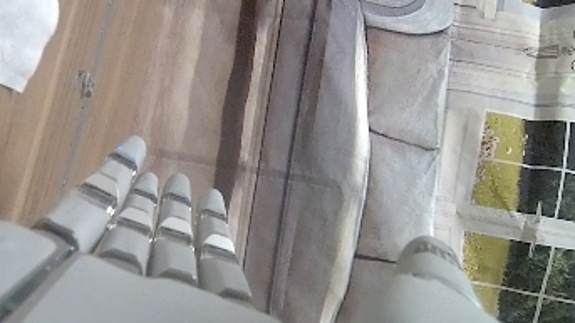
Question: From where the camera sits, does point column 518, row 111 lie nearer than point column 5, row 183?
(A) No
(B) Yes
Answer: A

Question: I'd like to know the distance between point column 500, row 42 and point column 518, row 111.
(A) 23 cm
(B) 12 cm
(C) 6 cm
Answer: B

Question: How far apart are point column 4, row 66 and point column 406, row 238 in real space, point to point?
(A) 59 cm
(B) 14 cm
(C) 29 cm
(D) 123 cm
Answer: A

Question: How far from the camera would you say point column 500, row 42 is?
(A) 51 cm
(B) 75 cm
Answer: B

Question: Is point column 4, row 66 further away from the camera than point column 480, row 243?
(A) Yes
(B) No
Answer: B

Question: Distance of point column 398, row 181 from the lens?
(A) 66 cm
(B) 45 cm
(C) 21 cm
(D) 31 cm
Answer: A

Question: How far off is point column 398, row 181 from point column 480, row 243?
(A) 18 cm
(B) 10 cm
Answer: A

